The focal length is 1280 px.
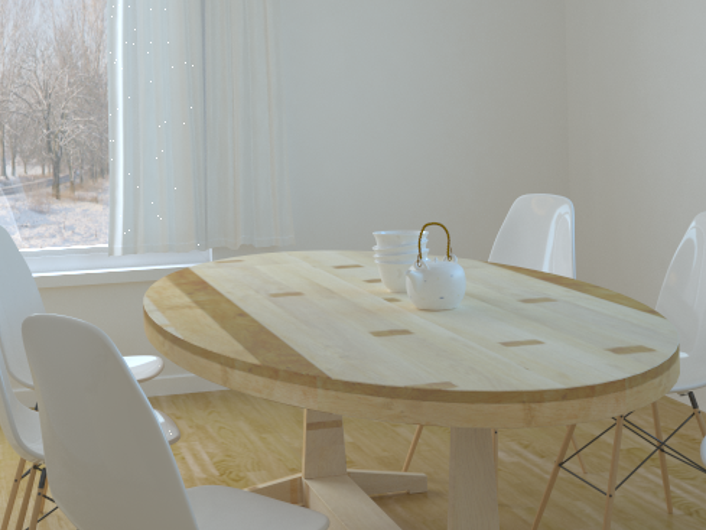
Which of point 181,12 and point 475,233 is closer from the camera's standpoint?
point 181,12

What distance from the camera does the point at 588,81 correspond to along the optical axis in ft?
18.8

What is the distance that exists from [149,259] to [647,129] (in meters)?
2.18

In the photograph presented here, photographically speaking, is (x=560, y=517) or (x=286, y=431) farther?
(x=286, y=431)

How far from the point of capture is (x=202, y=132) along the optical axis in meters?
5.38

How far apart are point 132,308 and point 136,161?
2.06 feet

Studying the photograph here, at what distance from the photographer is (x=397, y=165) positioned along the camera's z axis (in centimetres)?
575

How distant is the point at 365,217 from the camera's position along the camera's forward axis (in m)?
5.74

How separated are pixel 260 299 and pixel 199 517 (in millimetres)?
935

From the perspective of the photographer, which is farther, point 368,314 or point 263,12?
point 263,12

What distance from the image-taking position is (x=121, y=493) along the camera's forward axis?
2.20 m

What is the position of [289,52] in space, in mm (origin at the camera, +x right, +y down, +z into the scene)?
(-280, -928, 5553)

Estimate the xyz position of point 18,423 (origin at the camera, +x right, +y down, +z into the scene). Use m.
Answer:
(-0.80, 0.38, 3.17)

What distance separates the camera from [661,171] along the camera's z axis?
5.18 metres

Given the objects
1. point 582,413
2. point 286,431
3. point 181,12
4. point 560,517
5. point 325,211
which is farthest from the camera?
point 325,211

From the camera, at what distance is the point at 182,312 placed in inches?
127

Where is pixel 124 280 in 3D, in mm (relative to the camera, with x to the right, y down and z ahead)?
(-954, 62, 5424)

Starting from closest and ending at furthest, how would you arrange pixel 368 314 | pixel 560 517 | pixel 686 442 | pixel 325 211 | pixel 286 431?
pixel 368 314 < pixel 560 517 < pixel 686 442 < pixel 286 431 < pixel 325 211

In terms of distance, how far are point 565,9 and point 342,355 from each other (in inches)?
145

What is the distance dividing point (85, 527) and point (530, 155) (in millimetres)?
3938

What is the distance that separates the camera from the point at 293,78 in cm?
557

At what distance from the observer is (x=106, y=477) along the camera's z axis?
221 cm

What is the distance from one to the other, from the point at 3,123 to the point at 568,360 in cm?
346
